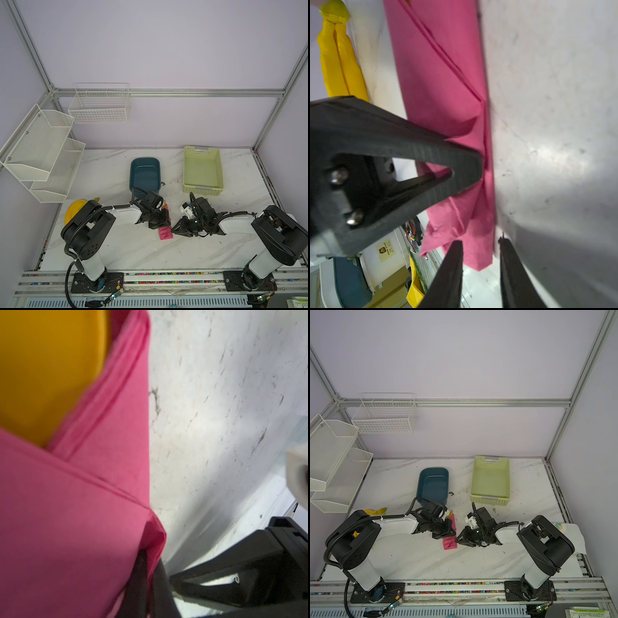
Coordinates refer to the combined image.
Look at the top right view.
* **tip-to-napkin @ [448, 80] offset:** Left: 0.5 inches, up: 3.1 inches and forward: 1.0 inches.
